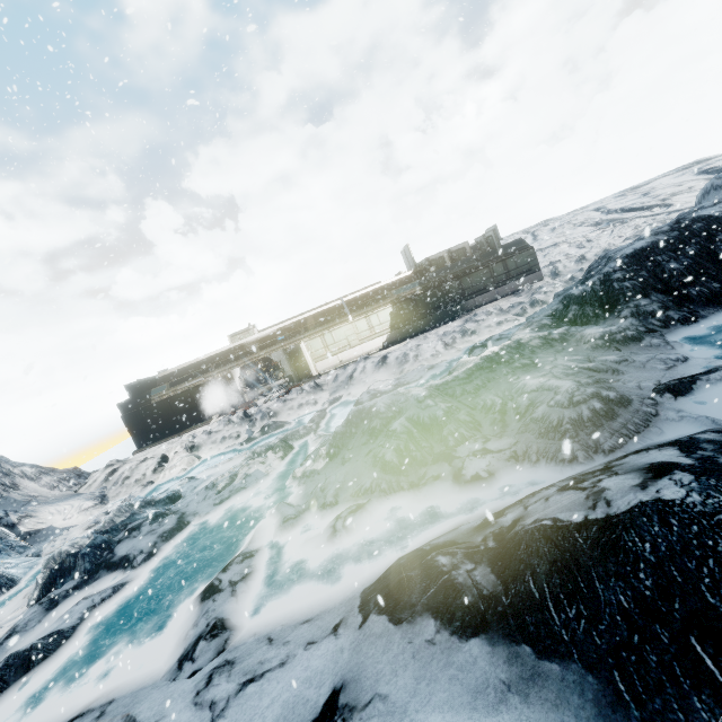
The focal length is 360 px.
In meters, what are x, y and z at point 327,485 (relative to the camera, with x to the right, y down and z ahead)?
(-0.96, 3.58, 10.37)

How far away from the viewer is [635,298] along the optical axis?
13.5 meters

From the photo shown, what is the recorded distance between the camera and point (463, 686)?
3799 mm

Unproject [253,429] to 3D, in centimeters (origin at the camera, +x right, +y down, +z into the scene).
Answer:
(-648, 410, 2170)

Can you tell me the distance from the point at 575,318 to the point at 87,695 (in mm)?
18027

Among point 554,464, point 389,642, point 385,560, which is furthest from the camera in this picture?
point 554,464

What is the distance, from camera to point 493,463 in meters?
8.26

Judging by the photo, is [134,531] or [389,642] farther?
[134,531]

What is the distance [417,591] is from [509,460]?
160 inches

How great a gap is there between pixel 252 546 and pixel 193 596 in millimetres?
1566

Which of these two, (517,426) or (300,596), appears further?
(517,426)

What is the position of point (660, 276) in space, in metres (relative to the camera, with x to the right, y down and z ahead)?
(11.43, -3.21, 13.78)

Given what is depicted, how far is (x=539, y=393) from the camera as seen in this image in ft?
31.2

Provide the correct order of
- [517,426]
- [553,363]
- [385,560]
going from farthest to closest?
1. [553,363]
2. [517,426]
3. [385,560]

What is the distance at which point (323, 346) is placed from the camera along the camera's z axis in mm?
26328

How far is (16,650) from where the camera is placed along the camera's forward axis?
29.2 feet

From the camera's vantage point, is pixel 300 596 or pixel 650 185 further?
pixel 650 185

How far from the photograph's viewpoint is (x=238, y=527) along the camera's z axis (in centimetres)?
1112

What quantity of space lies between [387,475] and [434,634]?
16.2 ft

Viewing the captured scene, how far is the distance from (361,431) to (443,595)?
685cm

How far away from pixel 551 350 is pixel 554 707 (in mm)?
10397

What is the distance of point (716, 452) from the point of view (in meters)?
5.29

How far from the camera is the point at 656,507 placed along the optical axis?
4.14 meters
